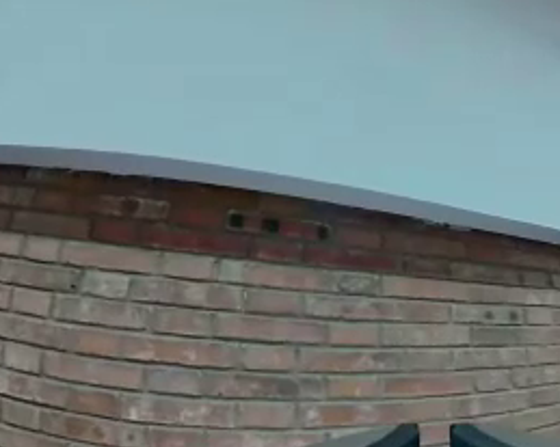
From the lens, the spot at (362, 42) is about 32.0 inches away.
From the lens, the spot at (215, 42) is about 30.7 inches away.
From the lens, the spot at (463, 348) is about 25.7 inches away.
